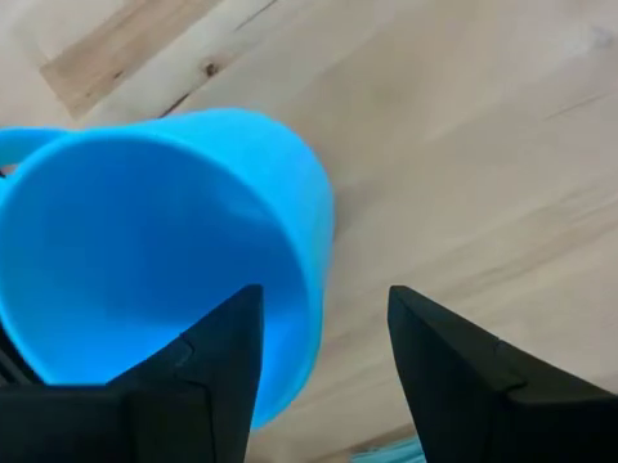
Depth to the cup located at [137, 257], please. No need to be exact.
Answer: 14cm.
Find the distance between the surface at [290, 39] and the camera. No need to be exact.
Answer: 15cm.
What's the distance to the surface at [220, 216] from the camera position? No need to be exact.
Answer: 16cm.
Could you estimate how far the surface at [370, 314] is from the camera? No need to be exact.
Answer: 19cm.
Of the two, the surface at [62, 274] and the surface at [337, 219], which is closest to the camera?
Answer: The surface at [62, 274].
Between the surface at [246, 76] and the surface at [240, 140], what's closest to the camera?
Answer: The surface at [240, 140].
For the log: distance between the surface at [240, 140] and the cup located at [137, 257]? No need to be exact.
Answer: 6cm.
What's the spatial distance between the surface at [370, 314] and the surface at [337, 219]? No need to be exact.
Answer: 5cm.
